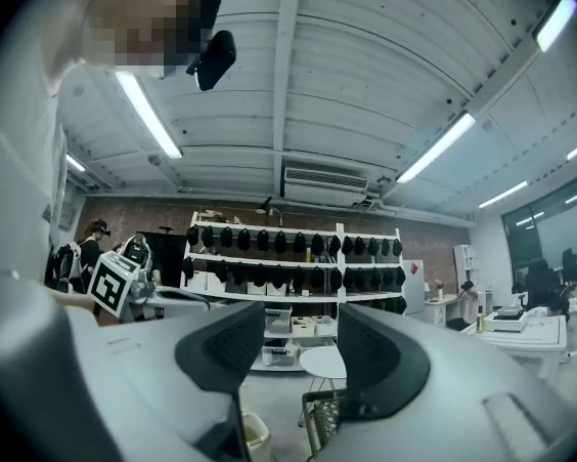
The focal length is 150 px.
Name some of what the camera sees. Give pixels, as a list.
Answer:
- bin [251, 434]

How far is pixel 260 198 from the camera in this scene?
265.4 cm

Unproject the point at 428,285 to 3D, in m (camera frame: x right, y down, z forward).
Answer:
(2.825, 1.134, 2.336)

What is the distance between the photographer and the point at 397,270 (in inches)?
70.85

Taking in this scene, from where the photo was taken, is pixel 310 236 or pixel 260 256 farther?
pixel 260 256

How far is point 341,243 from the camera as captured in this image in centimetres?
188.5

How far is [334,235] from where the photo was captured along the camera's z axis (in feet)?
6.35

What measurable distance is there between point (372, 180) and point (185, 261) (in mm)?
3005

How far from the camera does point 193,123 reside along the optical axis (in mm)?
1525

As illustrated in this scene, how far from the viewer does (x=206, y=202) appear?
8.958ft

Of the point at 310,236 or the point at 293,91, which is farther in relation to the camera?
the point at 310,236

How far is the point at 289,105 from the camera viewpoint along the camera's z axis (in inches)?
51.37

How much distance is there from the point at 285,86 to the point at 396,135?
138.0cm

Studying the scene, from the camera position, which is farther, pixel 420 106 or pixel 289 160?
pixel 289 160

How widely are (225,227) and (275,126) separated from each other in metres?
1.30

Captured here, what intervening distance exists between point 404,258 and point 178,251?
12.739 ft

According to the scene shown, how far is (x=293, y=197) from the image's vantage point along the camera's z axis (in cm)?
251.7

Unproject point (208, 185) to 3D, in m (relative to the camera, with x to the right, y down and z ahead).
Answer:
(-1.661, -0.915, 2.959)
